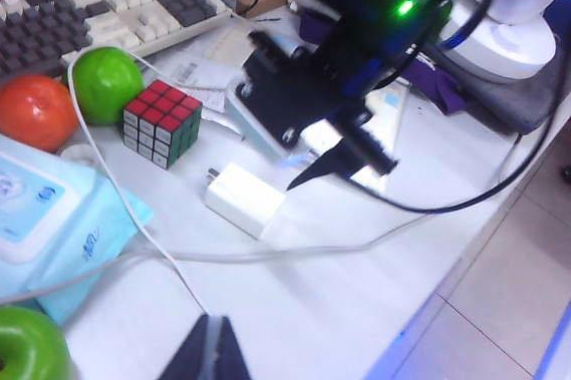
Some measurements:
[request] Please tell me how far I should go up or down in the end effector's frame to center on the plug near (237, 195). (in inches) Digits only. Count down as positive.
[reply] 7.2
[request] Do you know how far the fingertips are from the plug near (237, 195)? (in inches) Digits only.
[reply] 13.8
